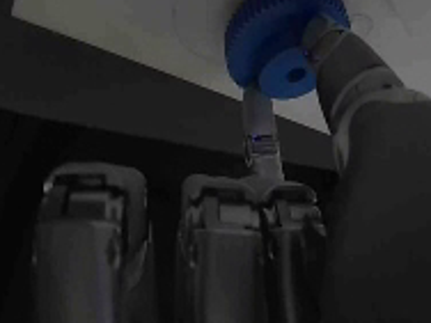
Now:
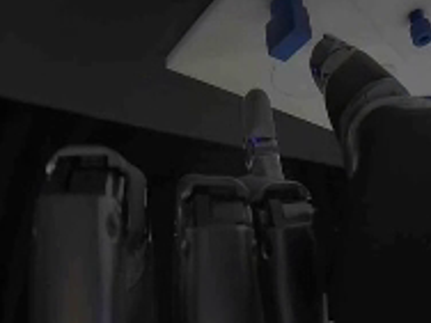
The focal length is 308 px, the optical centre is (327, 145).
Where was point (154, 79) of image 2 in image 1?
[14, 39]
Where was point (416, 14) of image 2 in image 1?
out of view
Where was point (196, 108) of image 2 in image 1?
[85, 85]
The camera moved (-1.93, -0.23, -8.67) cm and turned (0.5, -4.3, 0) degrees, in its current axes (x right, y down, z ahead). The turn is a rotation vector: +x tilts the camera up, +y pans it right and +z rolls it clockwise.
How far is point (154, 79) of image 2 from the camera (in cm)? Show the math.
Match in image 1: (14, 39)
Lens distortion: too large to triangulate
Estimated depth ≈ 19.5 cm
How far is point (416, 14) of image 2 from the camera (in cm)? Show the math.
Match in image 1: out of view, so can't triangulate
Estimated depth ≈ 16.7 cm
